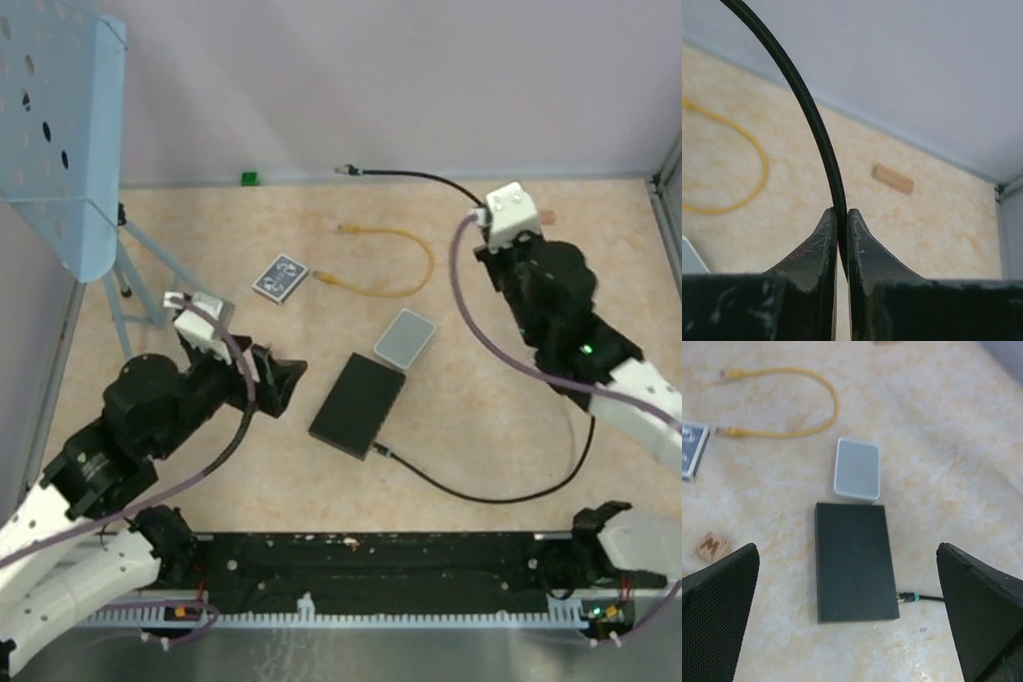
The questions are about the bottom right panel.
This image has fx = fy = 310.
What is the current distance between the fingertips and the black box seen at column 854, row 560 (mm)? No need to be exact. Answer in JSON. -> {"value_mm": 254}
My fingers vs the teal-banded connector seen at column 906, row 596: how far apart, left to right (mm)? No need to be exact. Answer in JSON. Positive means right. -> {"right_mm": 75}
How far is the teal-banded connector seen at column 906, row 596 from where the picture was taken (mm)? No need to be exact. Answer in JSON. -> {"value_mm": 402}
